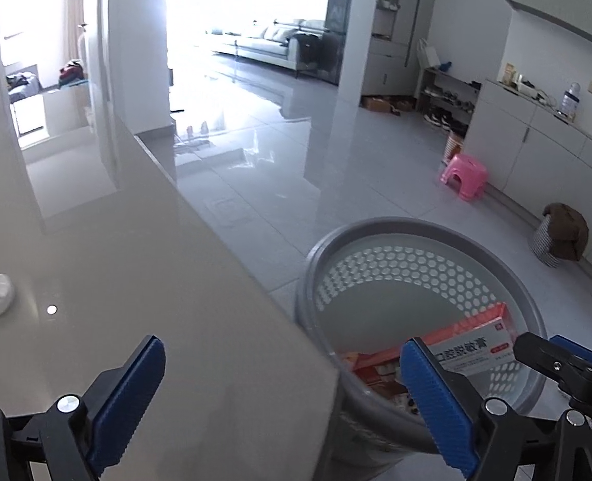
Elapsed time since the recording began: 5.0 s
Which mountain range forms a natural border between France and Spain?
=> The Pyrenees form a natural border between France and Spain.
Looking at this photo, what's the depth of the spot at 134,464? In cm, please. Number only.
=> 12.3
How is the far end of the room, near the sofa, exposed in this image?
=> Brightly, with some overexposure
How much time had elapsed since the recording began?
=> The elapsed time was 5.0 seconds.
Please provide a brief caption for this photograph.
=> Robot gripper above a table and basket
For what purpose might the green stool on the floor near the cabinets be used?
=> The stool is pink, not green; possibly sitting.
